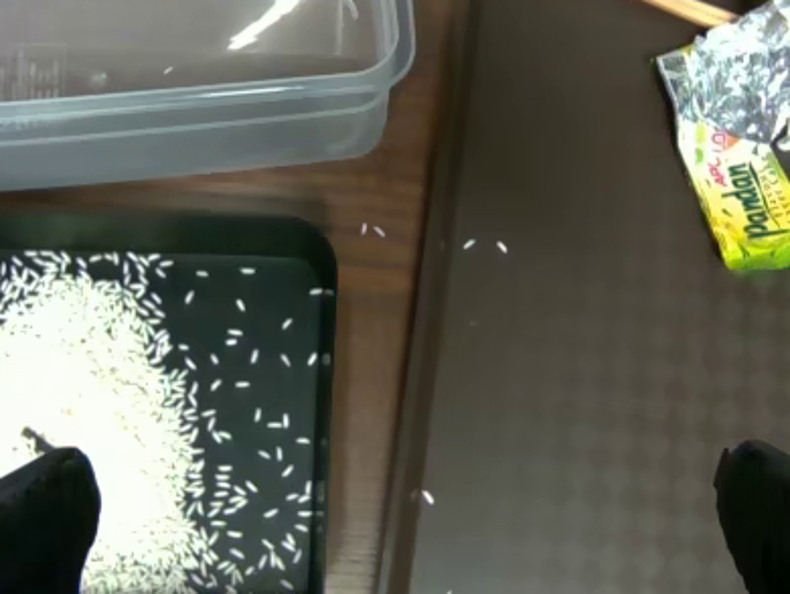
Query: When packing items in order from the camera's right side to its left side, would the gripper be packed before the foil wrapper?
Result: no
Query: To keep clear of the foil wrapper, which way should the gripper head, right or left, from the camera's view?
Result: left
